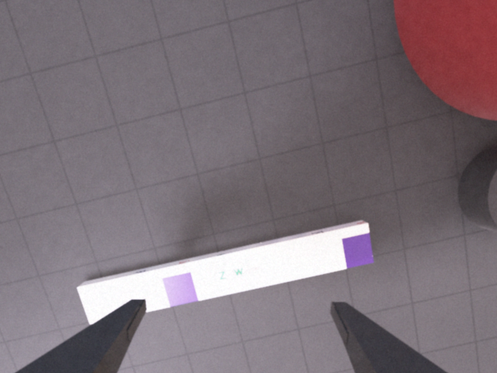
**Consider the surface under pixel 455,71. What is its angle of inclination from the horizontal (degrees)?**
approximately 84 deg

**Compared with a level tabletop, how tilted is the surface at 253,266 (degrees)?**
approximately 0 deg

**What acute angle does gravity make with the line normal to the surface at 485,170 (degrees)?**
approximately 90 deg

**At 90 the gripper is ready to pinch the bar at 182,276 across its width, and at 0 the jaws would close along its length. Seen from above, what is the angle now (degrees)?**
approximately 13 deg

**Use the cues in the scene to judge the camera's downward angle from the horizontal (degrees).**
approximately 84 deg

